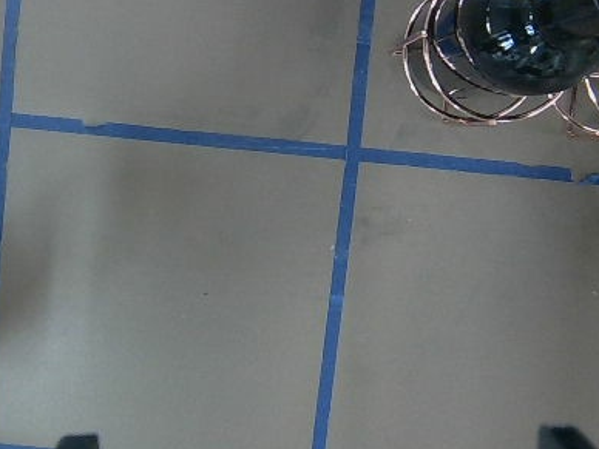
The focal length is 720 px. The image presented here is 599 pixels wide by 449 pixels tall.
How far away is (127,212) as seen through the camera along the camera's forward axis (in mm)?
500

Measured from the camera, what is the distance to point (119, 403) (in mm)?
518

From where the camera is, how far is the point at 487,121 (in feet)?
1.284

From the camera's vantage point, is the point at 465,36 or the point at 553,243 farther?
the point at 553,243

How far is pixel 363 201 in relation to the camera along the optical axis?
0.507 m

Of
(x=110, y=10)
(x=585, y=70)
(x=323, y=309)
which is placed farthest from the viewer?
(x=323, y=309)

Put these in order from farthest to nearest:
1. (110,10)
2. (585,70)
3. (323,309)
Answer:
1. (323,309)
2. (110,10)
3. (585,70)

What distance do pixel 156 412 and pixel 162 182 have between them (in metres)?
0.166

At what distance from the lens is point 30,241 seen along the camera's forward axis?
0.499m

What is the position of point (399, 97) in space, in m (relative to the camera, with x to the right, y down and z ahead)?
(0.069, -0.088, 0.498)

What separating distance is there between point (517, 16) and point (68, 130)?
310 millimetres

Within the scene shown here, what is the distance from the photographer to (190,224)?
1.650 feet

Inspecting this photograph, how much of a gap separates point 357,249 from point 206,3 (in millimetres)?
201

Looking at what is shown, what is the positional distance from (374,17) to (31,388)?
1.172 ft

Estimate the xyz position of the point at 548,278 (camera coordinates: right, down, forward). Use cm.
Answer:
(17.6, 3.8, 52.1)

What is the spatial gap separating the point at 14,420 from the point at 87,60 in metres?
0.263

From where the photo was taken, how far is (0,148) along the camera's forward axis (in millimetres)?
490

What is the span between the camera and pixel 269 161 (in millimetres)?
500

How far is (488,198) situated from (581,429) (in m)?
0.182

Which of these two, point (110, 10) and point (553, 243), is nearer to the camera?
point (110, 10)

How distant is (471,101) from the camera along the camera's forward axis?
0.496m

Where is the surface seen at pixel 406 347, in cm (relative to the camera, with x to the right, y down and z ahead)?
(7.6, 8.8, 52.2)

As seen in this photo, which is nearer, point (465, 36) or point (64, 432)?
point (465, 36)
